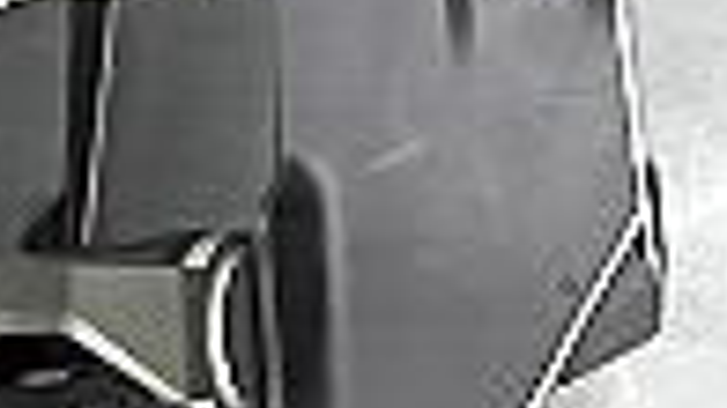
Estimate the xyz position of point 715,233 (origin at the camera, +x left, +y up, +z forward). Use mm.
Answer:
(-330, -29, 649)

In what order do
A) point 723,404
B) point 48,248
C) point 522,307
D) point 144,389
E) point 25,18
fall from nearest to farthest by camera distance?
point 144,389 → point 522,307 → point 48,248 → point 25,18 → point 723,404

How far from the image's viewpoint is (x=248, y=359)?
0.393 m

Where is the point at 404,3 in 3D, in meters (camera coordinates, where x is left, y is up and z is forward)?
(-0.026, 0.134, 0.459)

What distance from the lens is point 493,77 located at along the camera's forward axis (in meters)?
0.431

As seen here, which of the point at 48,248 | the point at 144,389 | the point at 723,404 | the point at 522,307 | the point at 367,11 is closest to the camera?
the point at 144,389

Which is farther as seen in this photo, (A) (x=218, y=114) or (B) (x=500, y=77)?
(A) (x=218, y=114)

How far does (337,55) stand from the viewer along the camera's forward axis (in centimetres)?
46.7

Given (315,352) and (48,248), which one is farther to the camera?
(48,248)

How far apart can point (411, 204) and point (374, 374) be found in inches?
4.34

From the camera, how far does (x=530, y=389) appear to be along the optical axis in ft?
1.273

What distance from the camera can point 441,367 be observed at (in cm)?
40.5

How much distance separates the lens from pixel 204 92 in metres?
0.544

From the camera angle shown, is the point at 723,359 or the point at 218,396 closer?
the point at 218,396

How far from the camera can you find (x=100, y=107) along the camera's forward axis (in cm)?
57.3

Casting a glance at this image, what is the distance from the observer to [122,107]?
0.571 metres

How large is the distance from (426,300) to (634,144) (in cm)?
15.1

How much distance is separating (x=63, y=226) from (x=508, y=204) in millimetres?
350

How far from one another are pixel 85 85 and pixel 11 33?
8.8 centimetres

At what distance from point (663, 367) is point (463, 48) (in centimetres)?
40.1

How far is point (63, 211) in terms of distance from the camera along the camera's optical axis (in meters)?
0.531

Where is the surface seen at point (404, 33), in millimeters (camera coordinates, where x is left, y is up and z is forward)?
(-26, 113, 455)

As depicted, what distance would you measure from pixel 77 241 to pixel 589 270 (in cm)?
39.3
